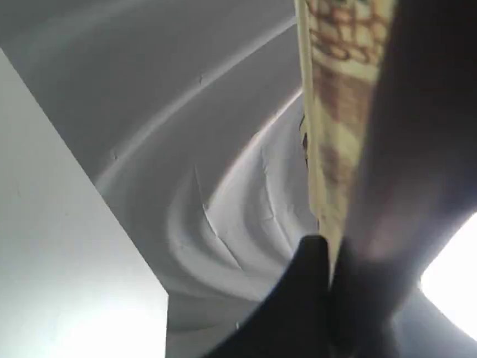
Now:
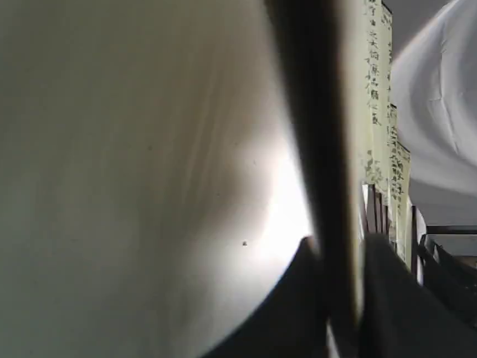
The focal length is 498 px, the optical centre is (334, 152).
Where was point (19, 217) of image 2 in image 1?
out of view
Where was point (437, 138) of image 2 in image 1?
[277, 255]
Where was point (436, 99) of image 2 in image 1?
[267, 217]
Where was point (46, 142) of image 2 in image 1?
out of view
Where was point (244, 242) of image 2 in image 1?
out of view
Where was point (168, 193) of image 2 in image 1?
out of view
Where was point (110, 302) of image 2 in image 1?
out of view
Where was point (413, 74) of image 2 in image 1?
[240, 197]
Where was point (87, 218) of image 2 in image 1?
out of view
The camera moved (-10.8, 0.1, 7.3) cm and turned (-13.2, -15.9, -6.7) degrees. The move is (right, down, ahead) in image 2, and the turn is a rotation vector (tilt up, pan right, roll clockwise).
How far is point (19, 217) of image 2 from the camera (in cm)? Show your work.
Match in image 1: out of view, so can't triangulate
Depth by eye ≈ 15.6 cm
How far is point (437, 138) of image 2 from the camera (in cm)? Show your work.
Match in image 1: (277, 255)
Lens distortion: small
Corrected for the turn = (277, 255) rotated by (13.2, 15.9, 6.7) degrees = (411, 139)
Shift in x = 411 − 437 = -26 px
Pixels from centre = 411 − 334 = 77 px
Depth = (focal length × move right − pixels from centre × move ahead) / shift = (498 × (-10.8) − 77 × 7.3) / (-26) = (-5378.4 − 562.1) / (-26) = -5940.5 / (-26) = 228.5 cm
